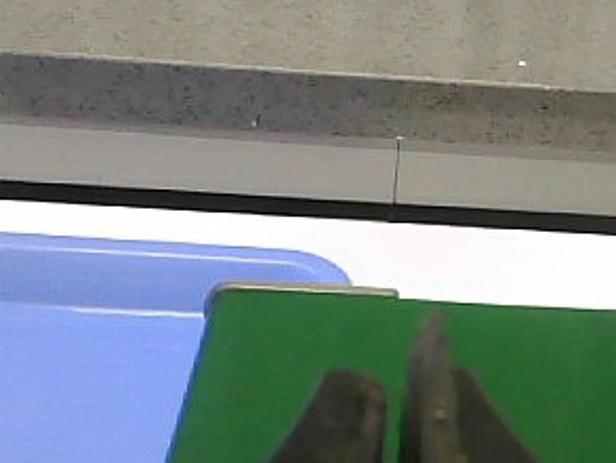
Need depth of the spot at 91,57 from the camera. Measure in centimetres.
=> That's 58.5 cm.
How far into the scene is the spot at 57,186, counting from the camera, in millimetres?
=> About 635 mm from the camera.
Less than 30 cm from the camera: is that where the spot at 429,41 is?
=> no
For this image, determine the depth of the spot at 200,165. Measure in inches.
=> The camera is 24.3 in from the spot at 200,165.
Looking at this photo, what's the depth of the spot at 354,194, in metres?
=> Close to 0.618 m.
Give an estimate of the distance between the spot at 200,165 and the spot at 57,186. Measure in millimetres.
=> It comes to 88 mm.
